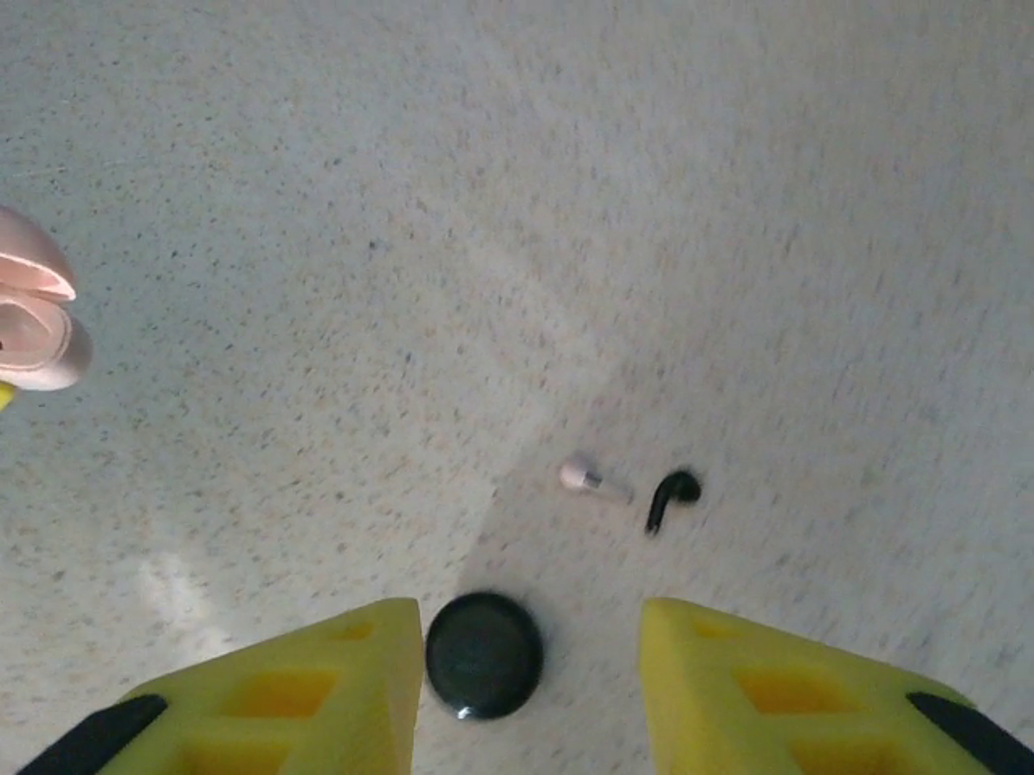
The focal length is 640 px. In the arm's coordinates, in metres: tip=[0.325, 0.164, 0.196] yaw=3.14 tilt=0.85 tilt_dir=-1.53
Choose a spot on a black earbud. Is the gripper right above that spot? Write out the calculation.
Black earbud: pixel (669, 494)
Where the gripper would land: (551, 643)
Offset right in the picture ~ 0.054 m
Offset up in the picture ~ 0.060 m
Picture right, in the arm's axes = (cos(yaw), sin(yaw)) = (cos(3.14), sin(3.14)) = (-1.000, 0.002)
Picture up, in the arm's axes = (-sin(yaw), cos(yaw)) = (-0.002, -1.000)
Move = offset right * picture right + offset up * picture up = 0.054 * (-1.000, 0.002) + 0.060 * (-0.002, -1.000) = (-0.054, -0.060) m
Target = tip + move = (0.325, 0.164) + (-0.054, -0.060) = (0.271, 0.104) m
Length of the move = sqrt((-0.054)**2 + (-0.060)**2) = 0.081 m
Lined up (within 0.02 m)? 0.081 >= 0.02, so no
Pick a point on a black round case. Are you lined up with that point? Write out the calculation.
Black round case: pixel (482, 653)
Where the gripper would land: (551, 643)
Offset right in the picture ~ -0.026 m
Offset up in the picture ~ -0.003 m
Picture right, in the arm's axes = (cos(yaw), sin(yaw)) = (cos(3.14), sin(3.14)) = (-1.000, 0.002)
Picture up, in the arm's axes = (-sin(yaw), cos(yaw)) = (-0.002, -1.000)
Move = offset right * picture right + offset up * picture up = -0.026 * (-1.000, 0.002) + (-0.003) * (-0.002, -1.000) = (0.026, 0.003) m
Target = tip + move = (0.325, 0.164) + (0.026, 0.003) = (0.351, 0.167) m
Length of the move = sqrt(0.026**2 + 0.003**2) = 0.026 m
Lined up (within 0.02 m)? 0.026 >= 0.02, so no
